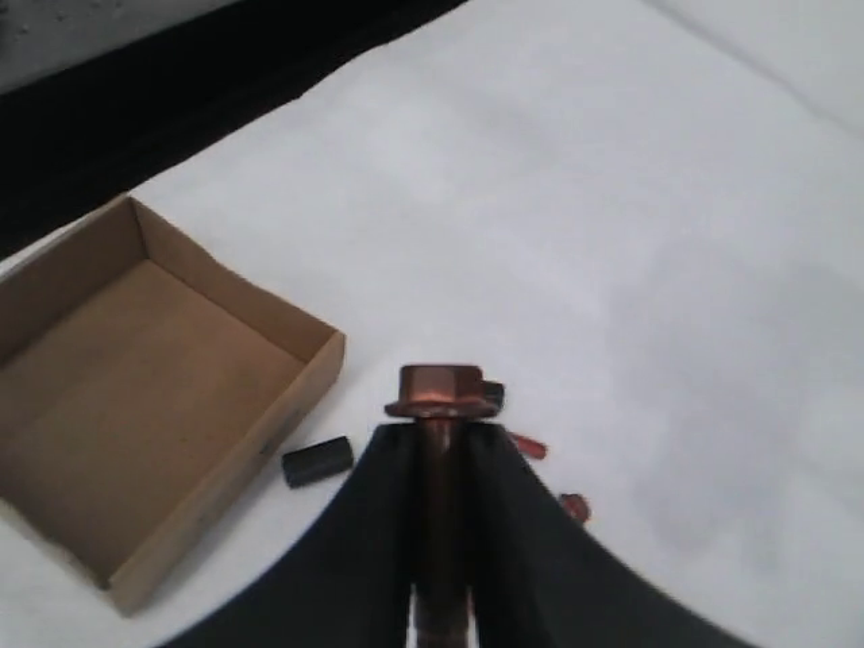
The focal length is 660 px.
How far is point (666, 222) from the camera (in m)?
0.484
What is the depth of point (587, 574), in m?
0.071
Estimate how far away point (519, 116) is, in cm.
51.7
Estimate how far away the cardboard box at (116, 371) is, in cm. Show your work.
True size ≈ 15.1 cm
Edge pixels: (7, 275), (244, 484)
Apparent size = √((244 − 7)² + (484 − 275)²) = 316 px
Distance = focal length × true size / apparent size = 660 × 15.1 / 316 = 31.5 cm
